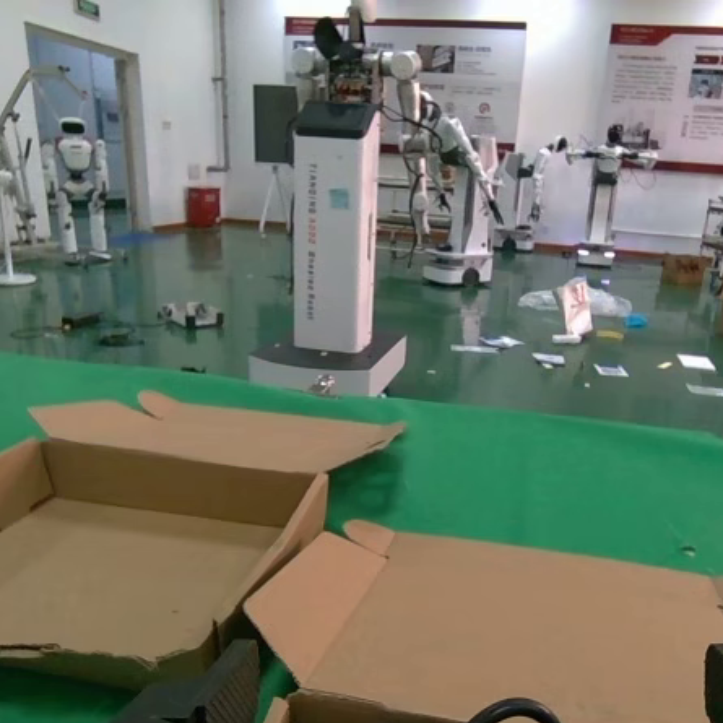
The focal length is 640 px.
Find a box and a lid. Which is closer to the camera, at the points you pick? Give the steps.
Box: at (98, 553), depth ≈ 46.2 cm
Lid: at (213, 434), depth ≈ 62.3 cm
Compare the depths: 46.2 < 62.3
Closer to the camera: box
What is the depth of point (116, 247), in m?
6.335
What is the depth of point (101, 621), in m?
0.396
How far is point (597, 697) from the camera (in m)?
0.322
